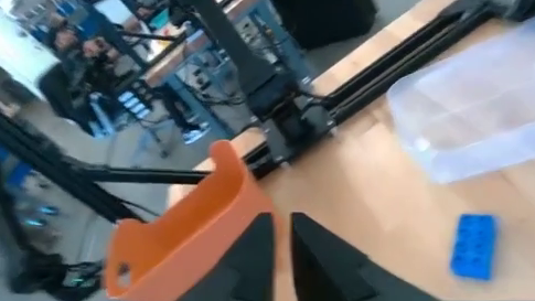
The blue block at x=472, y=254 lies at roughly 34.4 centimeters from the camera.
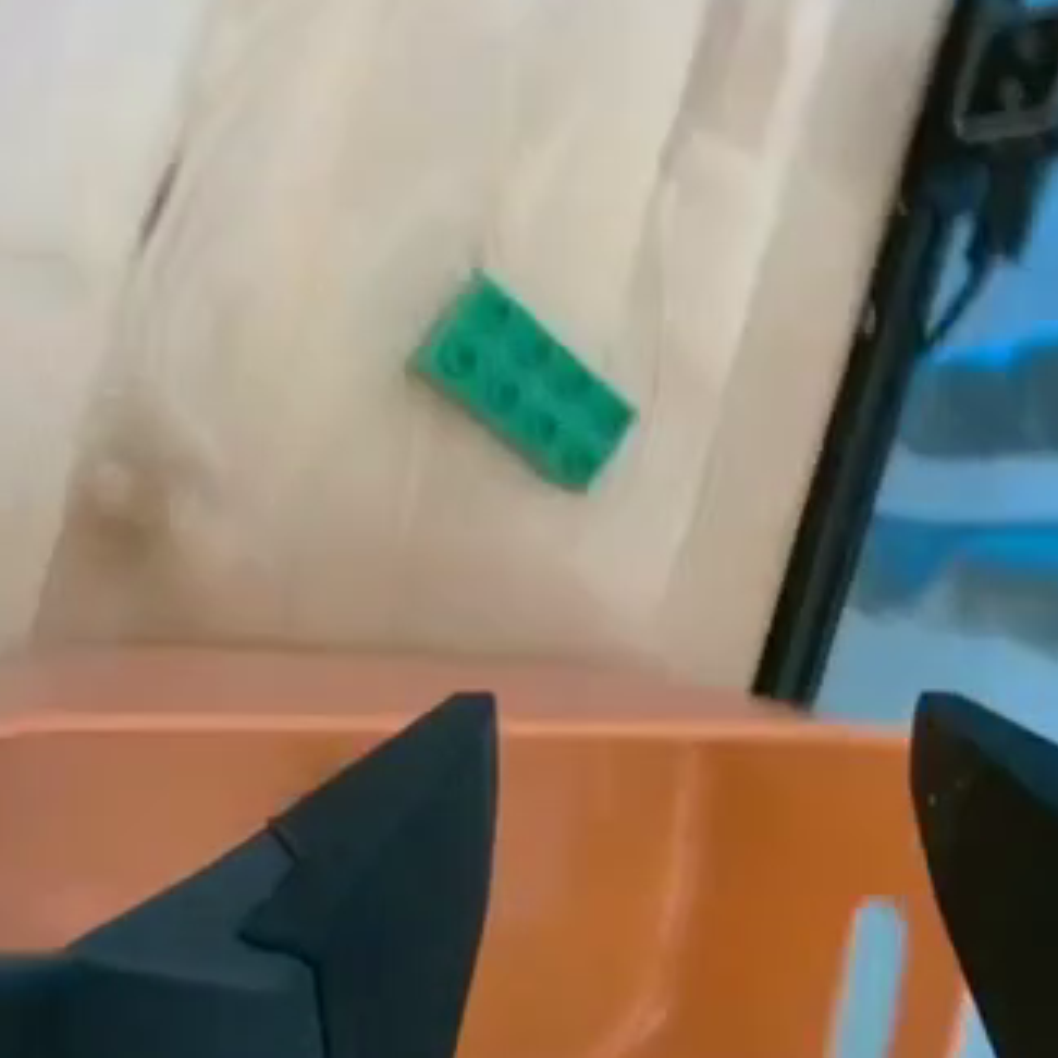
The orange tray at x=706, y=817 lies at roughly 39.1 centimeters from the camera.
